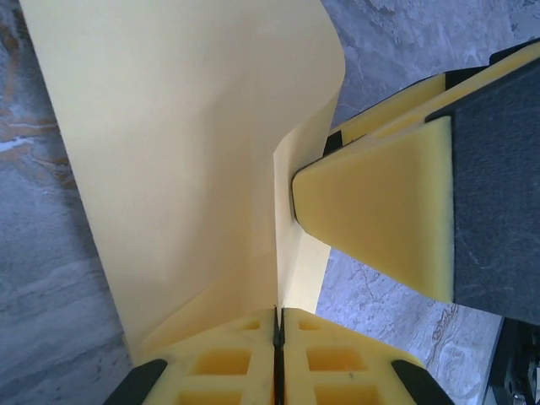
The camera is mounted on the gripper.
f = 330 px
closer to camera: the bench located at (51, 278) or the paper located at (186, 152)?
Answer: The bench.
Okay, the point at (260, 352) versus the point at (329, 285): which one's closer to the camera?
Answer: The point at (260, 352).
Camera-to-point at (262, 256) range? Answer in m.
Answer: 0.108 m.
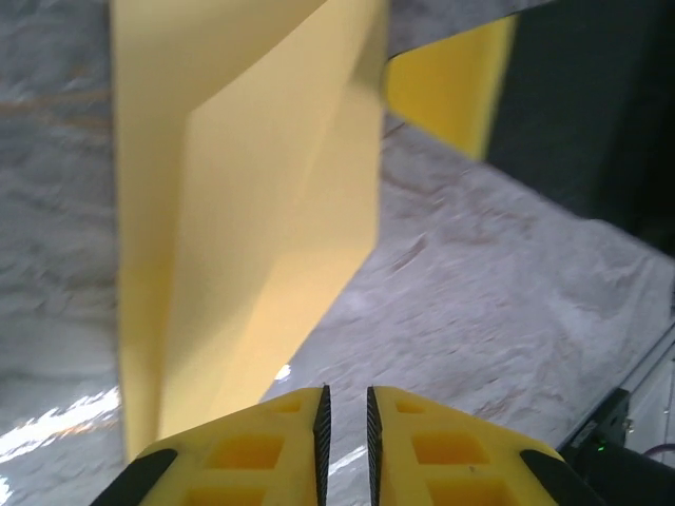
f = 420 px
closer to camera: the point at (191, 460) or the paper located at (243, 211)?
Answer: The point at (191, 460).
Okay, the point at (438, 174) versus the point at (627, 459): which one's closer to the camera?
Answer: The point at (438, 174).
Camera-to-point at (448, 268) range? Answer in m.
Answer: 0.203 m.
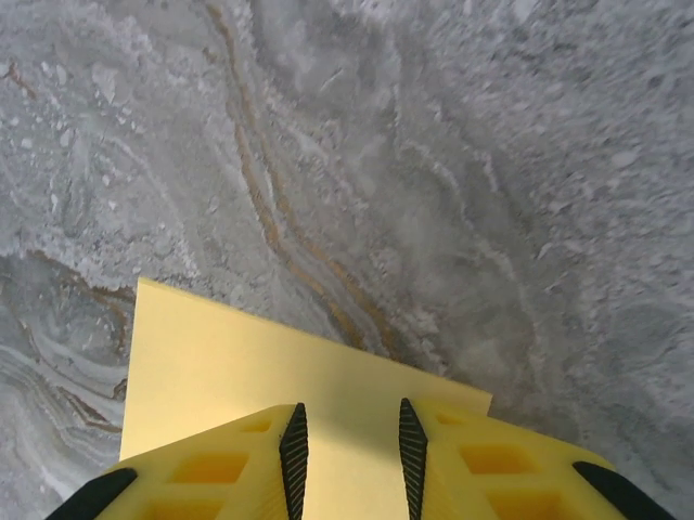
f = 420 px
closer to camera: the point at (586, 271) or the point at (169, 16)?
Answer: The point at (586, 271).
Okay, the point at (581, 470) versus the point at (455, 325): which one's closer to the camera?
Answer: The point at (581, 470).
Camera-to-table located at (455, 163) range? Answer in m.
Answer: 0.086 m.
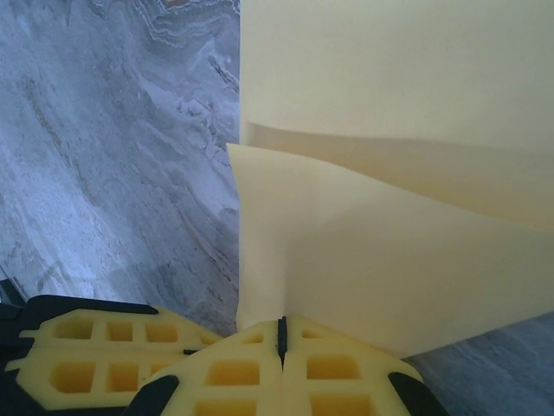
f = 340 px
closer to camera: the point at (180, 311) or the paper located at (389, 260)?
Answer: The paper located at (389, 260).
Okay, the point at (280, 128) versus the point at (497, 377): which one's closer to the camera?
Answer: The point at (497, 377).
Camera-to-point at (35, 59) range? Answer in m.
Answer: 0.202 m.
